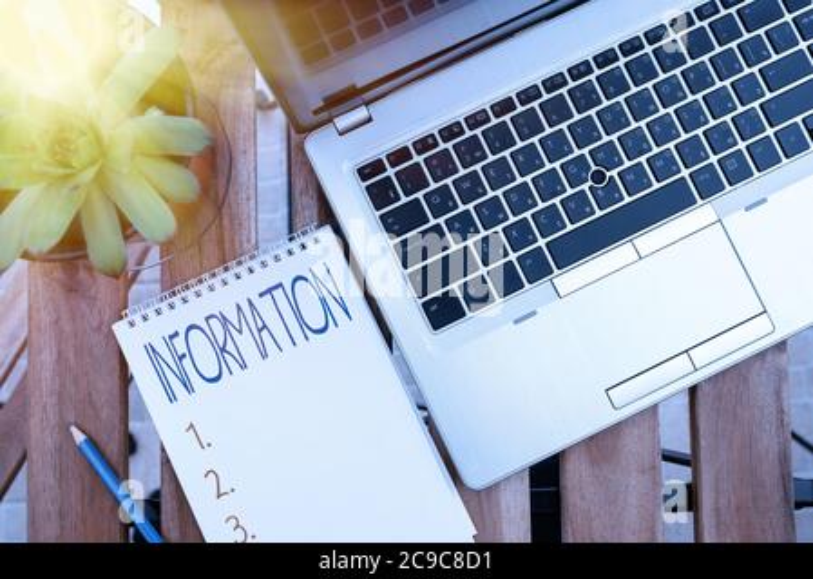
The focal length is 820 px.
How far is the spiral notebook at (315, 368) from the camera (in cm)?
57.8
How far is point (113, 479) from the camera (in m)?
0.592
